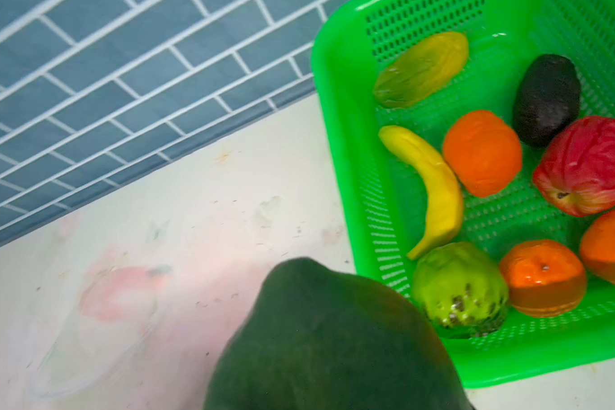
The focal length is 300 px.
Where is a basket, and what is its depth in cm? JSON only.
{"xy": [562, 352], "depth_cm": 17.8}
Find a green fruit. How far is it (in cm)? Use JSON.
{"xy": [461, 289], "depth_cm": 22.0}
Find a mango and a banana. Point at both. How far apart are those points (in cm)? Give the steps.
Mango: pixel (420, 71), depth ≈ 34.3 cm
Banana: pixel (434, 190), depth ≈ 30.0 cm
Gap across the image ≈ 13.2 cm
Depth gap = 34.3 - 30.0 = 4.3 cm
Straight-line distance = sqrt(gap across the image^2 + depth gap^2) = sqrt(13.2^2 + 4.3^2) = 13.9 cm
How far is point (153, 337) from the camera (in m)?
0.404
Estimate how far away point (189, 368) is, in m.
0.369
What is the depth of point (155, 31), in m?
0.367
